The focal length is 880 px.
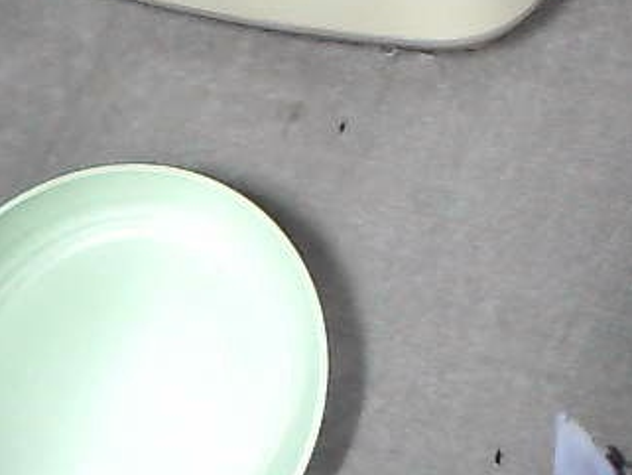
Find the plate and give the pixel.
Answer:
[111, 391]

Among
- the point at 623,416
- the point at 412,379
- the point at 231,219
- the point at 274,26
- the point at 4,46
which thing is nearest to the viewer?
the point at 623,416

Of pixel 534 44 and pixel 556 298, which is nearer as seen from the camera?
pixel 556 298

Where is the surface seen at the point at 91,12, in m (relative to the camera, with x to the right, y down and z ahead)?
(-0.119, -0.119, 0.474)

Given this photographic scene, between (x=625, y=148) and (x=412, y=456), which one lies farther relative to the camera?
(x=625, y=148)

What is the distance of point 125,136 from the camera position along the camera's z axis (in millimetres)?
437

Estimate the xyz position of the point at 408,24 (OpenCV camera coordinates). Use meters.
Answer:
(0.039, -0.091, 0.392)

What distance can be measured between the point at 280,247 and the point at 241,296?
0.031 metres

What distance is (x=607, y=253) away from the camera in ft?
1.205

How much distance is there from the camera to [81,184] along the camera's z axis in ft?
1.309

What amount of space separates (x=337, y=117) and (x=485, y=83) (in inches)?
2.66

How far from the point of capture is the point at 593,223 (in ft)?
1.225

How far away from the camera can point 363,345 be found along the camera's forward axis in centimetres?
37.2

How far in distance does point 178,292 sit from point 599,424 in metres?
0.182

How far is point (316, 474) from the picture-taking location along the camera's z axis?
356 millimetres

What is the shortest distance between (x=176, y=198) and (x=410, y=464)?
0.502ft

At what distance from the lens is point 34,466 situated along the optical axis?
372 mm

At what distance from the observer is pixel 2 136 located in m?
0.453
